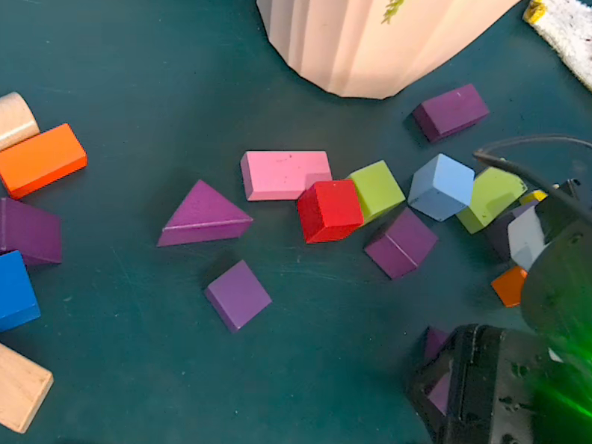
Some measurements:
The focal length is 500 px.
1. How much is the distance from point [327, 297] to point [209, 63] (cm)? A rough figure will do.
18 cm
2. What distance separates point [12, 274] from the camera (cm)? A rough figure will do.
24 cm
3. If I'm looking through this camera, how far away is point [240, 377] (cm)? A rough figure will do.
30 cm
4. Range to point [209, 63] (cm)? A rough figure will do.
36 cm
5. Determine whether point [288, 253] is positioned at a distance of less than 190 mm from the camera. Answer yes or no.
no
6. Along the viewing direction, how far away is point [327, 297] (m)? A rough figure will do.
0.34 m
